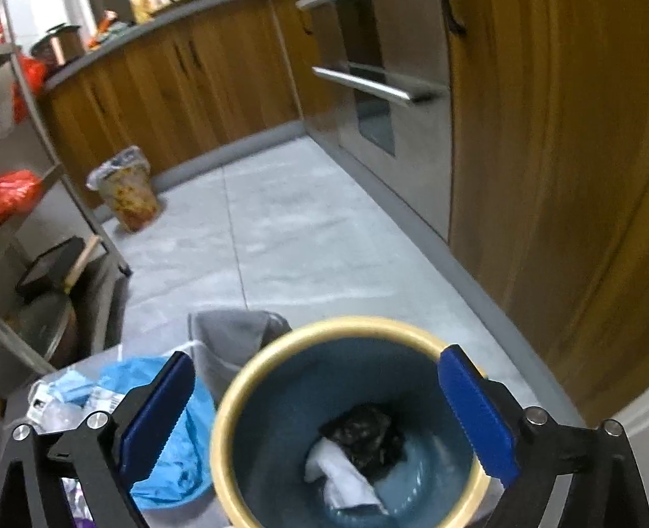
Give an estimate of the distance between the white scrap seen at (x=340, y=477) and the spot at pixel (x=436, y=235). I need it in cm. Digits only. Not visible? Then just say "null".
49.9
